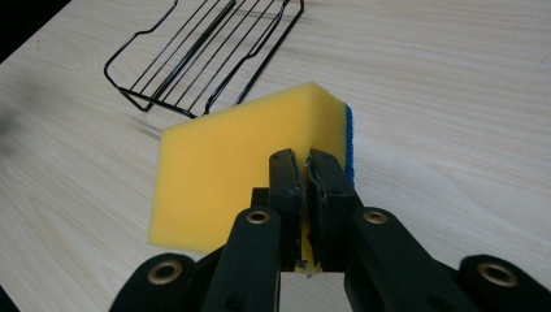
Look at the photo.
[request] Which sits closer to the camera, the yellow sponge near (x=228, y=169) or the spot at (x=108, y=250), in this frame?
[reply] The yellow sponge near (x=228, y=169)
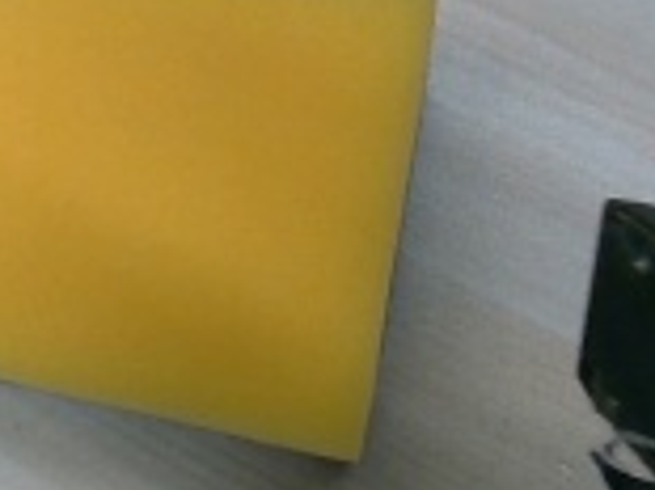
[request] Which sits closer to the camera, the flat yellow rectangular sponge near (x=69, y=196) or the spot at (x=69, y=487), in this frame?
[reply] The flat yellow rectangular sponge near (x=69, y=196)
